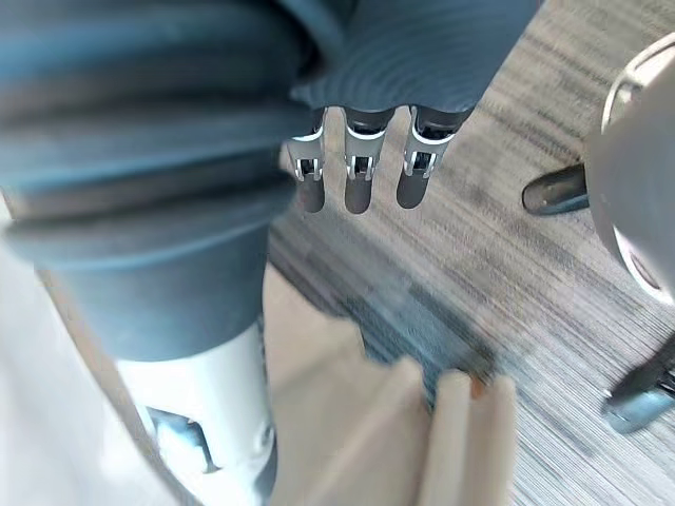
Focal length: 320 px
| point 569,164 camera range | 513 millimeters |
| measured depth of point 480,38 | 67 millimeters |
| point 295,28 distance from lens | 52 millimeters |
| dist point 295,28 to point 537,445 | 712 millimeters |
| point 190,446 → point 647,363 length | 678 millimeters |
| camera range to point 647,363 | 485 millimeters |
| depth at point 537,445 | 551 millimeters |
